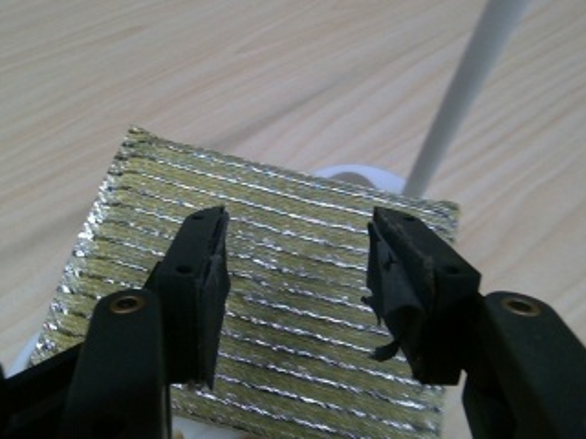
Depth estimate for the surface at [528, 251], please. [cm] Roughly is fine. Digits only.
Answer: 18
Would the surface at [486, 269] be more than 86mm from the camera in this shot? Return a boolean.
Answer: true
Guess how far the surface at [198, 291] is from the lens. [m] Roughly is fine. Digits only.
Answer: 0.07
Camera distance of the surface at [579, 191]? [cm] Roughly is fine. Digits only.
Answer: 19
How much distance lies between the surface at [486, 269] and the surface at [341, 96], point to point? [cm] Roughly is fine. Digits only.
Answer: 11
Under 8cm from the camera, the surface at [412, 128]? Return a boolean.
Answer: false
